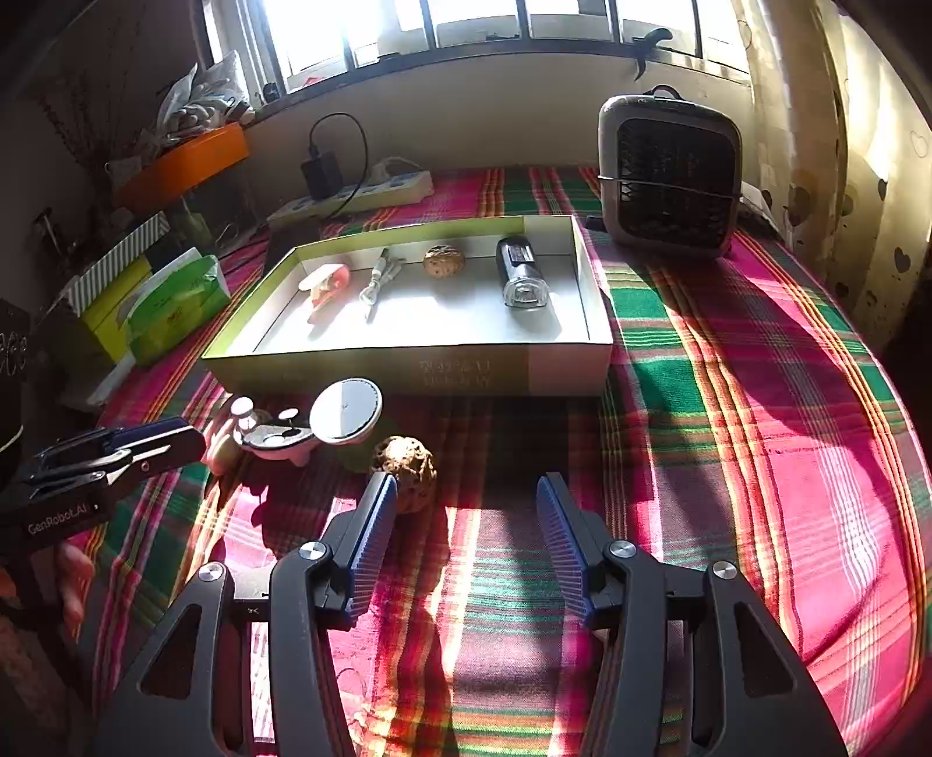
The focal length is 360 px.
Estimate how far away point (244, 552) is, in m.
0.140
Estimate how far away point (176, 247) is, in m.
0.442
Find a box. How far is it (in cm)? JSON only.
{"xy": [454, 316], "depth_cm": 22.9}
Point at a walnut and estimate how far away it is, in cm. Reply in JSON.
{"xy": [406, 458], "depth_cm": 13.5}
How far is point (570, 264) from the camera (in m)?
0.251
